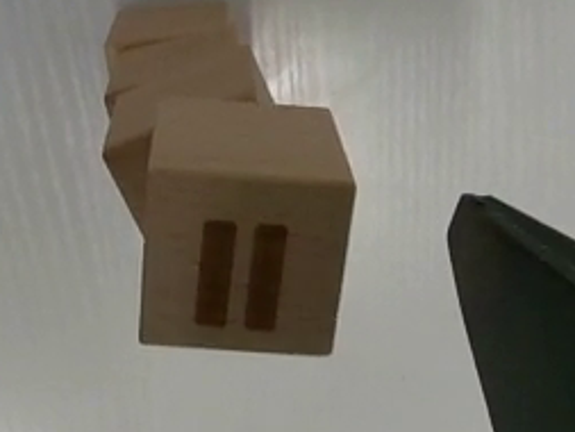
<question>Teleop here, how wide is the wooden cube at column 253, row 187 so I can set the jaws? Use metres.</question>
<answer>Approximately 0.030m.</answer>
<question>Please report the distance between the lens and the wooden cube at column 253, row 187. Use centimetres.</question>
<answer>Approximately 12.8cm.</answer>
